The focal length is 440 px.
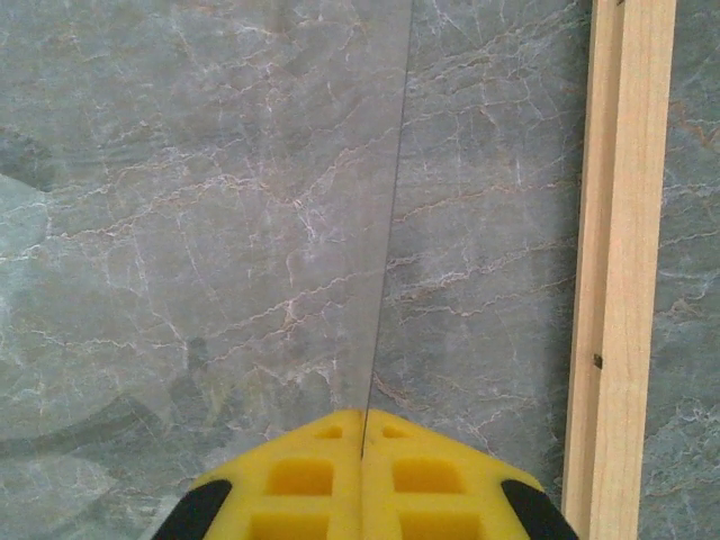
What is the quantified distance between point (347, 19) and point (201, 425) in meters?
0.189

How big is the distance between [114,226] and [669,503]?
0.272 metres

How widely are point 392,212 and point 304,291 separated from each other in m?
0.051

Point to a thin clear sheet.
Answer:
[304, 248]

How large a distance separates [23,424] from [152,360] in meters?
0.070

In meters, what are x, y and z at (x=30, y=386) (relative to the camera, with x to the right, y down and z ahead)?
(-0.154, 0.056, 0.201)

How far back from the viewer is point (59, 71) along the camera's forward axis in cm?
19.2

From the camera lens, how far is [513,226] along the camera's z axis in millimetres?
186

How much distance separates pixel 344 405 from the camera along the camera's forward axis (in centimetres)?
19.4

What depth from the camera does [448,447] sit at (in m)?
0.074

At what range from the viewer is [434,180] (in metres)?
0.186

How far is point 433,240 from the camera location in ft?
0.616

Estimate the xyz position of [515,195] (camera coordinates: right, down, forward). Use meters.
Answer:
(0.064, -0.030, 0.185)

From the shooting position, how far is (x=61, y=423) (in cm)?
20.2

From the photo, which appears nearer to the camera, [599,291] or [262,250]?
[599,291]

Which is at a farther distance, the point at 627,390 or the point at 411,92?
the point at 411,92

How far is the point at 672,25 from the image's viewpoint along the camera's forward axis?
0.513ft
